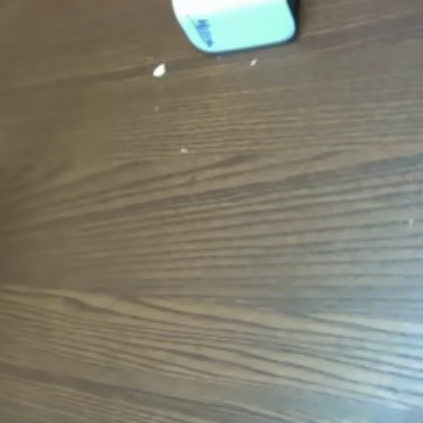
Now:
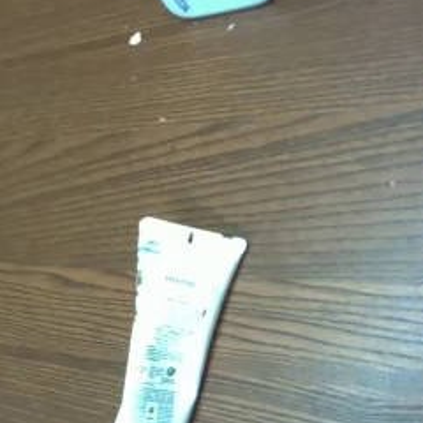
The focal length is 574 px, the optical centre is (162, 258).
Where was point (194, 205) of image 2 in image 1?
[212, 235]
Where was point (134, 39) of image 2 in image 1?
[158, 71]
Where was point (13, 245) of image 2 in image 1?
[31, 268]
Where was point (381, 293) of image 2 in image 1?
[397, 330]
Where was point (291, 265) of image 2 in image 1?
[308, 298]
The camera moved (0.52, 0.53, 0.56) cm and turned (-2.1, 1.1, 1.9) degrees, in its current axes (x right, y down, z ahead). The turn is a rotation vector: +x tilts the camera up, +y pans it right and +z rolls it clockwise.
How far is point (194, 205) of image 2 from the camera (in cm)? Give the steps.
In image 1: (212, 235)
Lens distortion: small
With the camera's turn undone = (212, 235) rotated by (2.1, -1.1, -1.9) degrees = (200, 212)
Shift in y = 212 - 205 = 7 px, too small to triangulate
Depth by eye ≈ 44.7 cm
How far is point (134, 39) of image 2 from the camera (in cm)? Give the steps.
In image 1: (158, 71)
Lens distortion: small
With the camera's turn undone = (158, 71) rotated by (2.1, -1.1, -1.9) degrees = (140, 48)
Shift in y = 48 - 39 = 9 px, too small to triangulate
Depth by eye ≈ 50.4 cm
